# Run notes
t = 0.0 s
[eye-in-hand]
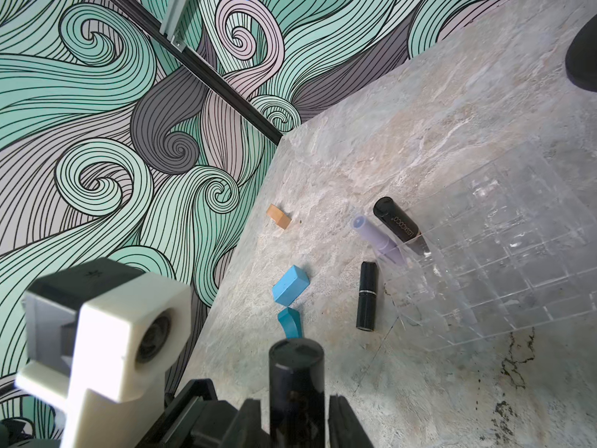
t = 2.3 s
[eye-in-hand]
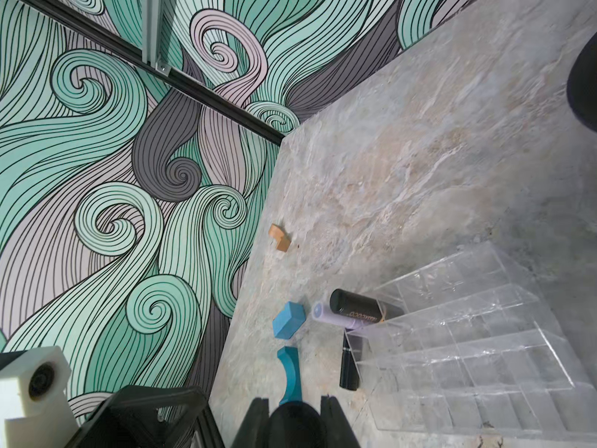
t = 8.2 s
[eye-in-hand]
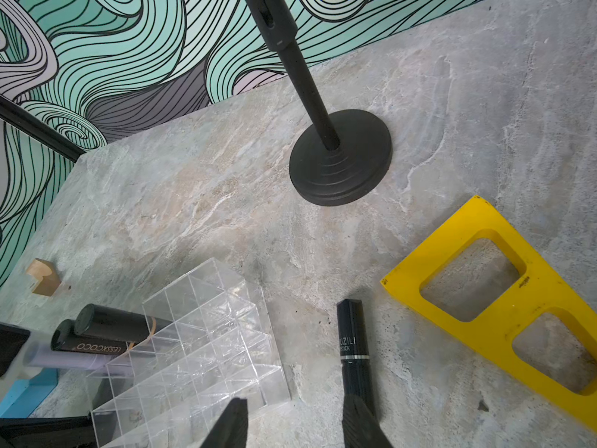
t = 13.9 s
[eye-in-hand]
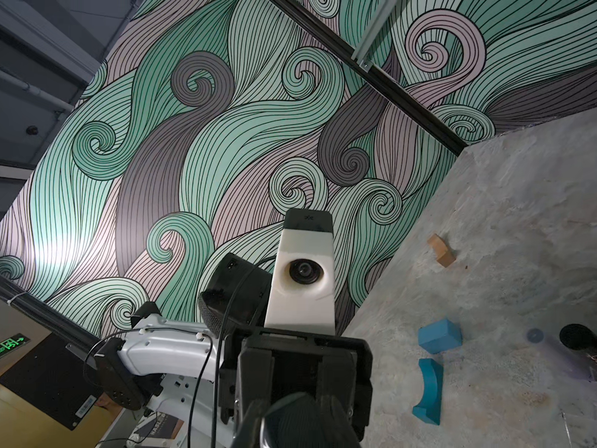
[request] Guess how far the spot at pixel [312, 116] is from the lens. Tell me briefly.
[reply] Somewhere near 27.8 inches.
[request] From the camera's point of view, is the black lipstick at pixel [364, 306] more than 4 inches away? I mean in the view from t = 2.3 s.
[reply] yes
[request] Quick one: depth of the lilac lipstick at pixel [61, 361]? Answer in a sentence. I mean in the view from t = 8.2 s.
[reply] The depth is 8.6 inches.
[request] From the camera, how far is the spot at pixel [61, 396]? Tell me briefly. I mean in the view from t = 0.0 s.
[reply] About 3.5 inches.
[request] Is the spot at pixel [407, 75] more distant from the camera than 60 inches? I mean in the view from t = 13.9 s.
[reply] no
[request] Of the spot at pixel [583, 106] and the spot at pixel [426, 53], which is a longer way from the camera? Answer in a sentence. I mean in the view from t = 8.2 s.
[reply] The spot at pixel [426, 53], it's more distant.
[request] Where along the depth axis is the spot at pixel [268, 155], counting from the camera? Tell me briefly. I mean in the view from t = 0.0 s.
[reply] Maybe 31.0 inches.
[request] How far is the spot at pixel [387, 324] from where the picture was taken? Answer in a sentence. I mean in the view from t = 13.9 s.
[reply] Its depth is about 20.5 inches.
